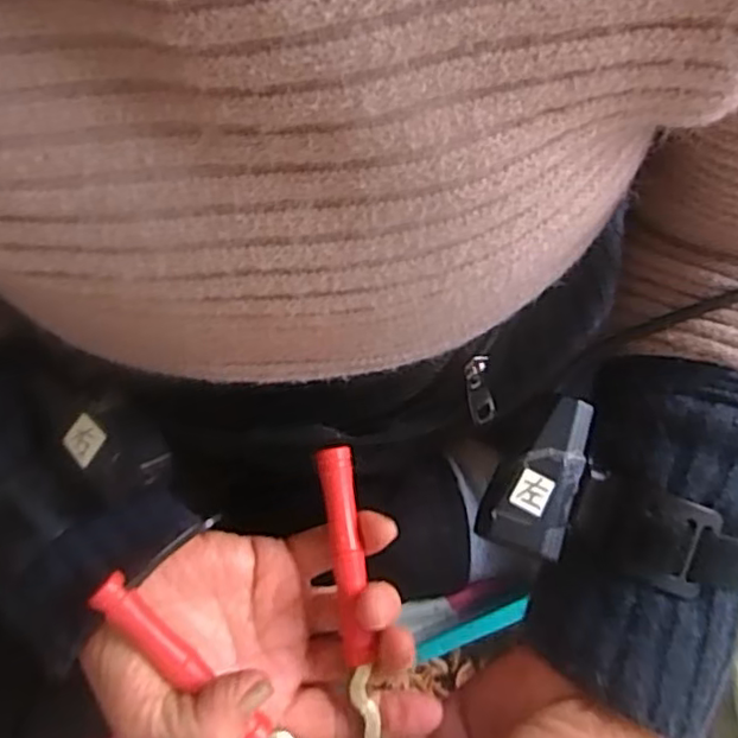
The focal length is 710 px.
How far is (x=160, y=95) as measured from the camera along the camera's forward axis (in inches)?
6.41

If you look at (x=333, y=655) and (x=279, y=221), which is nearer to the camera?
(x=279, y=221)

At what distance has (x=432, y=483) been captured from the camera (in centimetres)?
51.4

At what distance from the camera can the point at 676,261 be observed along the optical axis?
302 mm

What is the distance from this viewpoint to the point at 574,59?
15.7cm

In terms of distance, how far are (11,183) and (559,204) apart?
0.496 ft

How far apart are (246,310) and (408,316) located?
0.052 meters

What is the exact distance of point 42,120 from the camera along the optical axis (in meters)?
0.165

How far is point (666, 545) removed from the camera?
0.288m

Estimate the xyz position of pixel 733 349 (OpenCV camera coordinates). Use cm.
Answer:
(14.3, -1.0, 28.7)

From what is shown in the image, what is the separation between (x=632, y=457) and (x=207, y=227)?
0.203 metres

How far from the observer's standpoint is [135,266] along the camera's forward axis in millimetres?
196

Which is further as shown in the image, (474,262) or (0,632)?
(0,632)

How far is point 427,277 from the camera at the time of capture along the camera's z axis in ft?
0.673

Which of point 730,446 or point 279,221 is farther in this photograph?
point 730,446

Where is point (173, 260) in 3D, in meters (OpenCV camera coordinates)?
(-0.056, -0.032, 0.195)

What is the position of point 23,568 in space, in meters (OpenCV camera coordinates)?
(-0.144, 0.080, 0.299)

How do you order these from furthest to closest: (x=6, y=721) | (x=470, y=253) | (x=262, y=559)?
1. (x=6, y=721)
2. (x=262, y=559)
3. (x=470, y=253)

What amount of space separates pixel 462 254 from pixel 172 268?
0.272 ft

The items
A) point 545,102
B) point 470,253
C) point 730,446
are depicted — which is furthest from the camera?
point 730,446

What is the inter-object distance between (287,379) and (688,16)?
7.35 inches

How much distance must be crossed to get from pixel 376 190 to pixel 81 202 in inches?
3.10

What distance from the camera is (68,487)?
0.299 m
